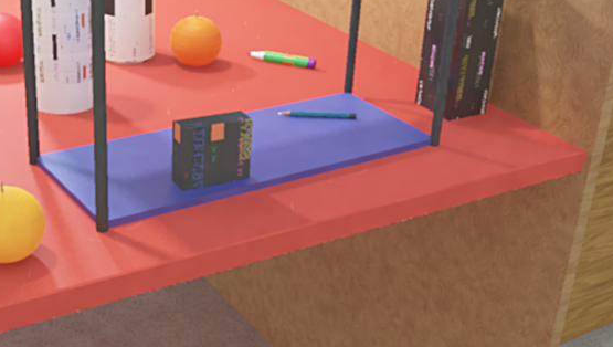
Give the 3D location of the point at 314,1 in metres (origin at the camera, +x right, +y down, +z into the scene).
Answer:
(0.013, -0.298, 1.689)

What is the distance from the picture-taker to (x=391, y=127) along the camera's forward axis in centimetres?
125.1

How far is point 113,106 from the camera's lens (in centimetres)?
127.2

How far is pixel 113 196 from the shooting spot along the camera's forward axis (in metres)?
1.03

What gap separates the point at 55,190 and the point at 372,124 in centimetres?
42.1

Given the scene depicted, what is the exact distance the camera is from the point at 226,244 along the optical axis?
3.192 ft

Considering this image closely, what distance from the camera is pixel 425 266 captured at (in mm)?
1573

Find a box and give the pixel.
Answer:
(211, 149)

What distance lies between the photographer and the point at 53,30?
3.902ft

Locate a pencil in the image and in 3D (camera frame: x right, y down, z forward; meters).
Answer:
(319, 114), at (0.017, -0.076, 1.259)

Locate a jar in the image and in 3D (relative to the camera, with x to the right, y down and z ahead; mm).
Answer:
[129, 13], at (-251, -227, 1380)

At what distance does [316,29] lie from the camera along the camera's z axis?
5.365 feet

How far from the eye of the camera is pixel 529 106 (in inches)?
51.94

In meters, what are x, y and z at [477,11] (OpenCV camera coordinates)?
(0.220, -0.208, 1.256)
